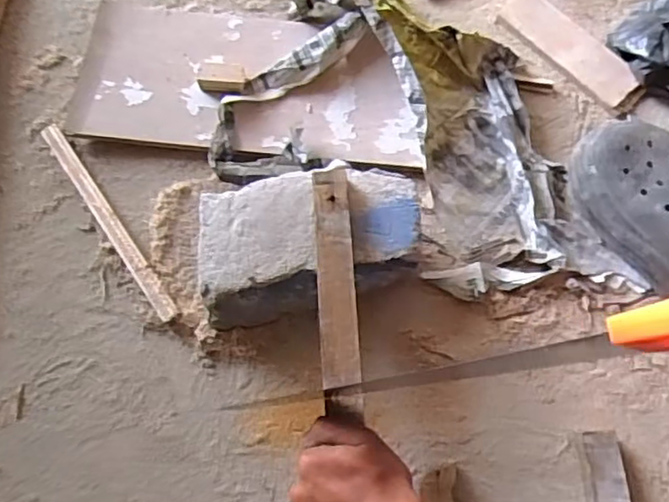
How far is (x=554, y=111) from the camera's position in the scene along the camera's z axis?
0.70m

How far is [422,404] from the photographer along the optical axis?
58.2cm

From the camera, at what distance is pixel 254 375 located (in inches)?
23.29

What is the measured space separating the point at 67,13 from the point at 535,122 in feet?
1.85

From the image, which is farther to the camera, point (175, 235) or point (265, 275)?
point (175, 235)

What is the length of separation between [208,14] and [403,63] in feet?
0.80

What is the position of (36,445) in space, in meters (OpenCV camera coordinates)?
(-0.273, 0.179, 0.577)

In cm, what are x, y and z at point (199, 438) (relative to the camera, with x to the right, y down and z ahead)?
(-12.3, 17.1, 57.4)

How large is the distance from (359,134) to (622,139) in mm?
258

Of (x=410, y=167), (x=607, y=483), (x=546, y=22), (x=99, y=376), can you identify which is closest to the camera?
(x=607, y=483)

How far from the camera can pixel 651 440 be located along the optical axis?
564mm

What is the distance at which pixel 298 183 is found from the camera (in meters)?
0.59

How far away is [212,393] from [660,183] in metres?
0.46

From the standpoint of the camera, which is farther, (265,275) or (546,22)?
(546,22)

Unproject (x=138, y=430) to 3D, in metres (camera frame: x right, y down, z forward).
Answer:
(-0.180, 0.164, 0.575)

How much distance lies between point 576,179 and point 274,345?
341 millimetres

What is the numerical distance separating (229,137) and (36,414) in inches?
12.93

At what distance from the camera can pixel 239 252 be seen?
559mm

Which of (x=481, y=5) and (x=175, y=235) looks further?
(x=481, y=5)

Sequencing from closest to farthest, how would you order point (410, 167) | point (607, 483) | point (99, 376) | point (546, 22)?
point (607, 483) → point (99, 376) → point (410, 167) → point (546, 22)

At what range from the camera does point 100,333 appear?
0.61m

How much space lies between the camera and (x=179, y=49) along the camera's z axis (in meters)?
0.70

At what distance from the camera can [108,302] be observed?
2.041 ft
